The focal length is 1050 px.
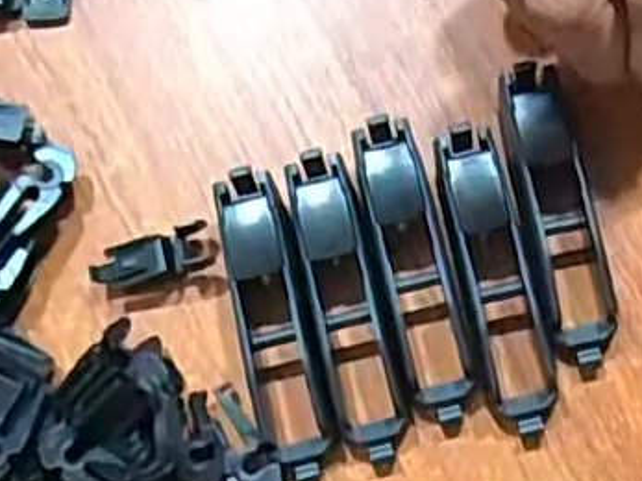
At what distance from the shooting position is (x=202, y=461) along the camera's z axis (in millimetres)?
243

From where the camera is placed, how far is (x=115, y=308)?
27.5 cm

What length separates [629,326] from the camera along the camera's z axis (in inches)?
10.16

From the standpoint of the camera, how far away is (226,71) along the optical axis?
28.6 centimetres

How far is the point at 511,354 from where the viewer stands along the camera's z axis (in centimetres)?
26.2

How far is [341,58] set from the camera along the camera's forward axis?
284 mm

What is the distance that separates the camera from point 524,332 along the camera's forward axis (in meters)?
0.262

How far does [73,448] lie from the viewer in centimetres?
25.0

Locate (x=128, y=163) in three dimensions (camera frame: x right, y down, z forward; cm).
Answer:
(-5.0, -2.1, 28.3)

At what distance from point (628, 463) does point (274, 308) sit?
0.308ft

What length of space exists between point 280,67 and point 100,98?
0.049 m

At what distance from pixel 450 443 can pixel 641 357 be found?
0.051m

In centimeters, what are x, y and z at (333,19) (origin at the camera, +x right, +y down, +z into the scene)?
(0.4, -6.1, 28.7)

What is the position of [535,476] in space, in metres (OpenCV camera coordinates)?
(0.052, 0.056, 0.254)

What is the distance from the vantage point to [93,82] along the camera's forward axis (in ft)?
0.947

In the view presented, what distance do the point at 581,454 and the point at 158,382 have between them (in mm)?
103
